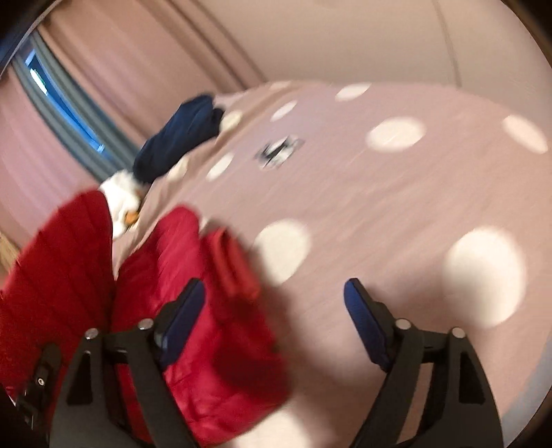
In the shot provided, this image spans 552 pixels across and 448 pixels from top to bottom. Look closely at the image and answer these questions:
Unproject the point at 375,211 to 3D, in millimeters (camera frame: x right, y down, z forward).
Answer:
(88, -13, 175)

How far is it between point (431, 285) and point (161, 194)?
591 mm

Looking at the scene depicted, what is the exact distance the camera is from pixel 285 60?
90.3 centimetres

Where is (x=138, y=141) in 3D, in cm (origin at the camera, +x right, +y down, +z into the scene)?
(-83.6, -51.2, 101.5)

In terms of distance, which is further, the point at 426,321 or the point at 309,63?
the point at 309,63

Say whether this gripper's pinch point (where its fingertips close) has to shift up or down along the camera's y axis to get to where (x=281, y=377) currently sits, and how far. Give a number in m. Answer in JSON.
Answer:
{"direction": "down", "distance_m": 0.075}

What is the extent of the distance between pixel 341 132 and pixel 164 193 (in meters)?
0.464

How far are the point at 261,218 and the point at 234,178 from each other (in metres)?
0.151

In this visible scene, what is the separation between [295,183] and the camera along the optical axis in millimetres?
261

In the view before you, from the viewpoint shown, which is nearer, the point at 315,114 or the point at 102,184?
the point at 315,114

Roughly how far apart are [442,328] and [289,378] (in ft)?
0.372

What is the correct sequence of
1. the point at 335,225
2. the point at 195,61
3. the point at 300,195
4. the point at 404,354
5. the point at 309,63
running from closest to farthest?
the point at 404,354 < the point at 335,225 < the point at 300,195 < the point at 309,63 < the point at 195,61

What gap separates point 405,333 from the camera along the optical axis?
0.204 feet

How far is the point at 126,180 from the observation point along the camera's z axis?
1.794 feet

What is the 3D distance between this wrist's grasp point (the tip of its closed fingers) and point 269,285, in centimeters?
6.7

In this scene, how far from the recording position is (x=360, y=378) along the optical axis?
0.339 feet

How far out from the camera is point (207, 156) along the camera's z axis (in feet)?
1.700

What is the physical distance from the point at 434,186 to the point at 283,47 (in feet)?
3.652

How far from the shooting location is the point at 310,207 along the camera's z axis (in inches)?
8.80

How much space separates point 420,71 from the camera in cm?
44.6

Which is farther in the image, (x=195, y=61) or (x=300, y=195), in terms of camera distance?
(x=195, y=61)

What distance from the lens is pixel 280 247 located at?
0.214 metres

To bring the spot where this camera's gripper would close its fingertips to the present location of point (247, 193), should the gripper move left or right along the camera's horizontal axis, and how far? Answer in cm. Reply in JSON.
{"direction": "left", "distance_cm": 4.4}

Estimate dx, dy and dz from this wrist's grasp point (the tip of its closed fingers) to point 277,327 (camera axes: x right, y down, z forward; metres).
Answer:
(-0.001, 0.048, 0.033)

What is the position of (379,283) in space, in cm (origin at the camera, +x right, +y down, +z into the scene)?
(7.5, 4.2, 13.7)

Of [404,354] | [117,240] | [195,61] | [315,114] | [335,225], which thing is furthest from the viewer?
[195,61]

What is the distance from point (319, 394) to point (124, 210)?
2.083 feet
